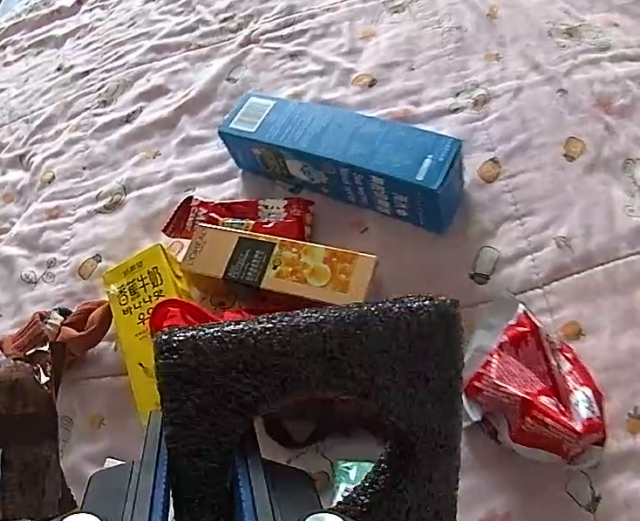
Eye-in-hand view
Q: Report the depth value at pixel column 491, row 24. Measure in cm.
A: 44.9 cm
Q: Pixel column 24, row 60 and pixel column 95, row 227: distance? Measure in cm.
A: 40.1 cm
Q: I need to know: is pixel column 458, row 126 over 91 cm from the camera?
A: no
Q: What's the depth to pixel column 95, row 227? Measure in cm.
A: 42.7 cm
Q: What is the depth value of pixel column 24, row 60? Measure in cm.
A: 64.0 cm
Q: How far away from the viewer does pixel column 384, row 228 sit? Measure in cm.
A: 36.7 cm
